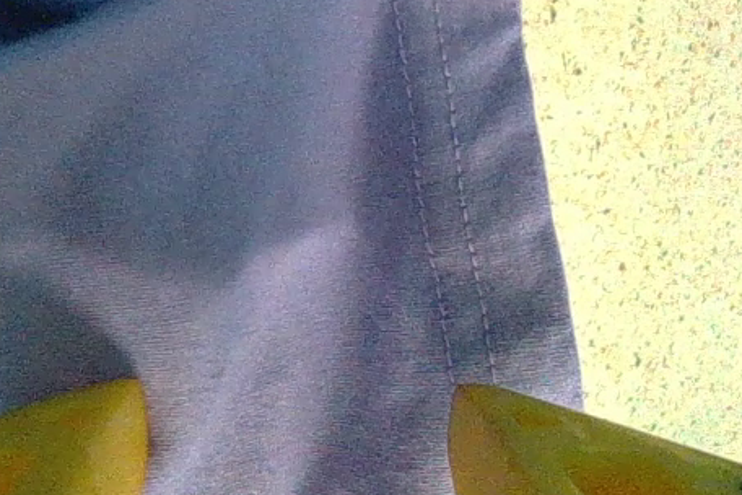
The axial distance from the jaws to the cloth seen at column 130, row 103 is 0.023 meters.
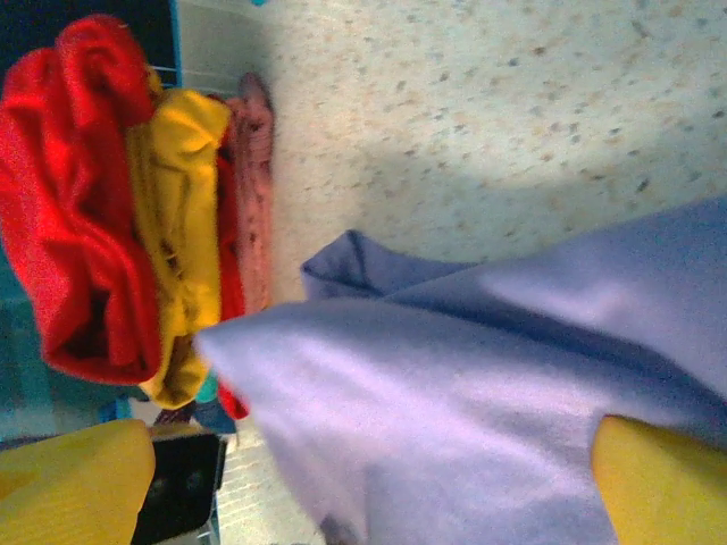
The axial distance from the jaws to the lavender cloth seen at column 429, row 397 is 0.029 meters.
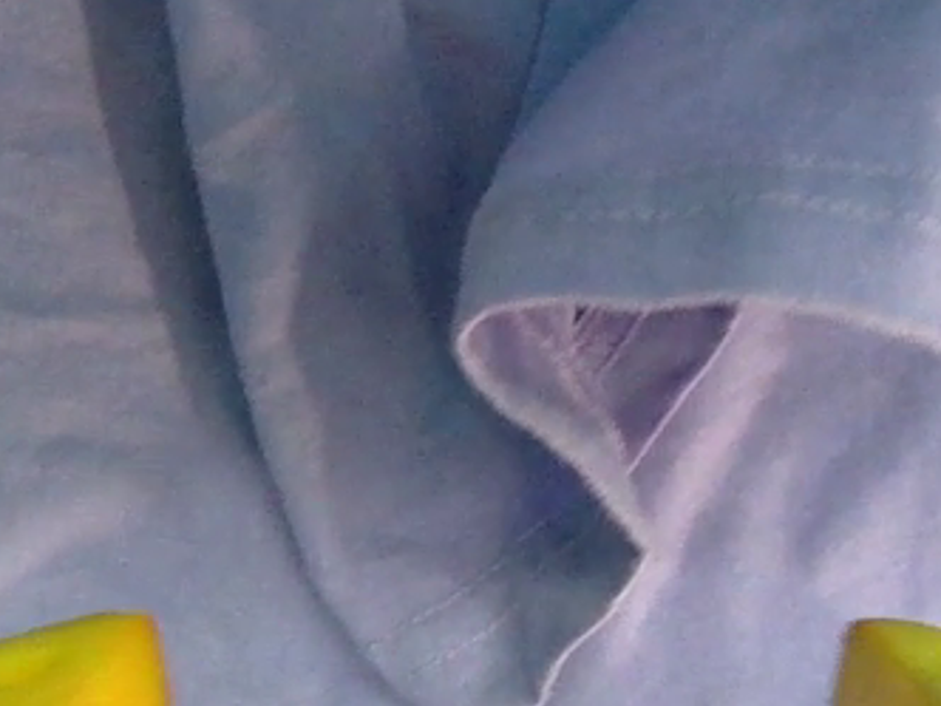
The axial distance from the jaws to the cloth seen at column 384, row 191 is 0.096 meters.
